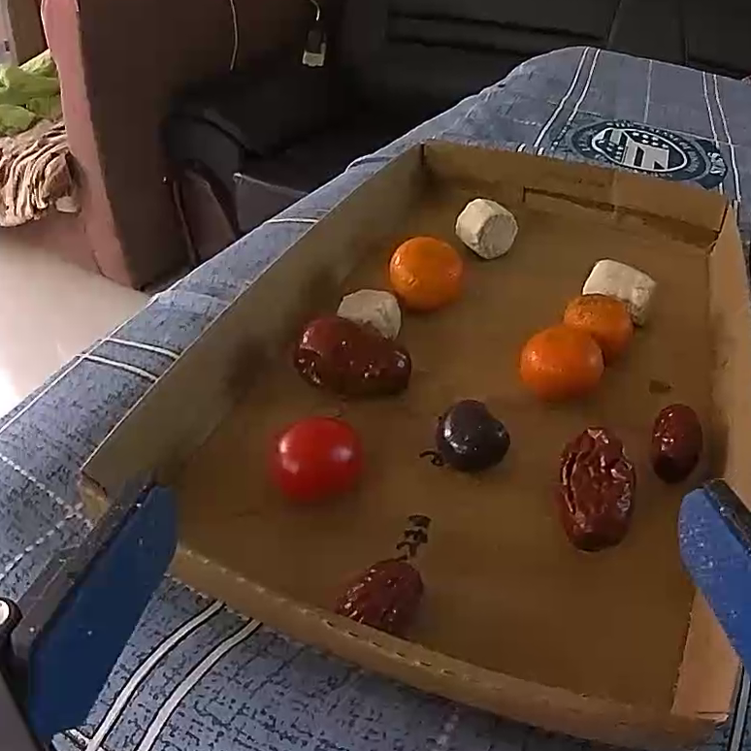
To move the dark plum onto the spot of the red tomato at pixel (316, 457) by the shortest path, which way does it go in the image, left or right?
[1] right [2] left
2

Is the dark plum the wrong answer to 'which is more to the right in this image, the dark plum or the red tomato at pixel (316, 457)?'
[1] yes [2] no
2

